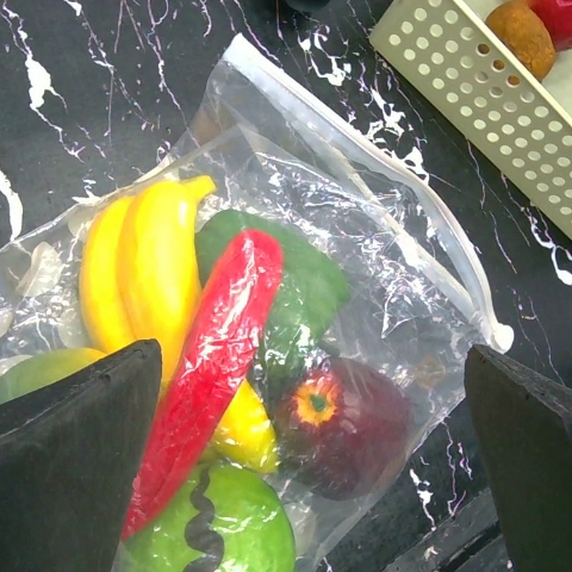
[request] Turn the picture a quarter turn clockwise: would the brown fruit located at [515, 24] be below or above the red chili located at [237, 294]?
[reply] below
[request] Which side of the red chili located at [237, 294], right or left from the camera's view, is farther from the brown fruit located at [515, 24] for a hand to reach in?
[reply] left
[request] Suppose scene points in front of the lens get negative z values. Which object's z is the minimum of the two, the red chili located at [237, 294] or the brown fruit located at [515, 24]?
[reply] the brown fruit
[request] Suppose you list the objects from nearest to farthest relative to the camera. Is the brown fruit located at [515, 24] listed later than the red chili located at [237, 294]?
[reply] yes
